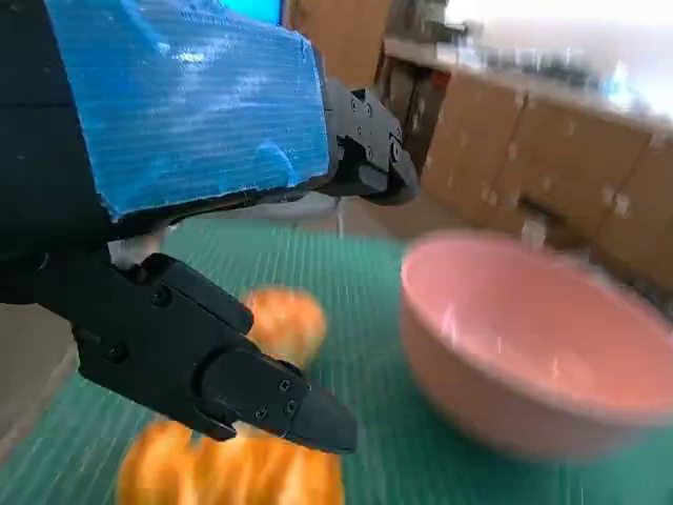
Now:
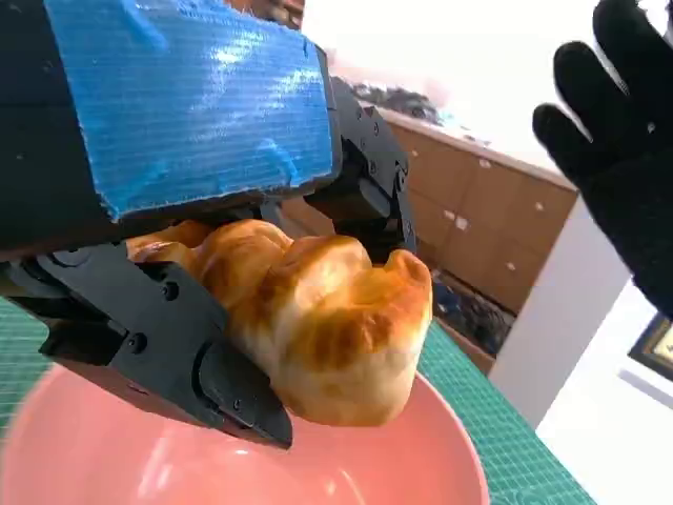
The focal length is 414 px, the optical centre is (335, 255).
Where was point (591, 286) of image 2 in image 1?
out of view
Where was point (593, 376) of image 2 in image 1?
out of view
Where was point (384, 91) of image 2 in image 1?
[540, 61]
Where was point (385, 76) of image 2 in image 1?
[542, 45]
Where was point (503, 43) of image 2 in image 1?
out of view
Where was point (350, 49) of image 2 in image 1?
[505, 18]
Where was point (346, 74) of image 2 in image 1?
[497, 44]
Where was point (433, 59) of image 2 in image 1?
[605, 23]
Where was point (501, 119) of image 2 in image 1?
out of view
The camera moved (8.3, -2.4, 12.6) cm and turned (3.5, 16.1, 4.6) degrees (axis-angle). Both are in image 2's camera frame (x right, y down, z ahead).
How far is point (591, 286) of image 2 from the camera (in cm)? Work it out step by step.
Match in image 1: out of view, so can't triangulate
Depth by eye ~ 75.7 cm
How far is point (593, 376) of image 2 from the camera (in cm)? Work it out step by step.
Match in image 1: out of view, so can't triangulate
Depth by eye ~ 82.7 cm
